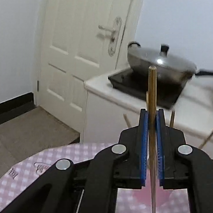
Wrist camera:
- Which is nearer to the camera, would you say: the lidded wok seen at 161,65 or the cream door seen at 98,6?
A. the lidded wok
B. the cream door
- A. the lidded wok
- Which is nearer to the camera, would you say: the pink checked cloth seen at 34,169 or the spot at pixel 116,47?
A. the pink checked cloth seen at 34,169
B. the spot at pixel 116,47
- A. the pink checked cloth seen at 34,169
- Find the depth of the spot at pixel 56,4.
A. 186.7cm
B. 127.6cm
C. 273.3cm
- B. 127.6cm
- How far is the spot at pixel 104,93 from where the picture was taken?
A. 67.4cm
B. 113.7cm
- A. 67.4cm
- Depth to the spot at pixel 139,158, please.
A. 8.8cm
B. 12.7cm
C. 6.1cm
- A. 8.8cm
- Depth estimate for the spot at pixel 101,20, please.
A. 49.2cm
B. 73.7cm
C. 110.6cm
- C. 110.6cm
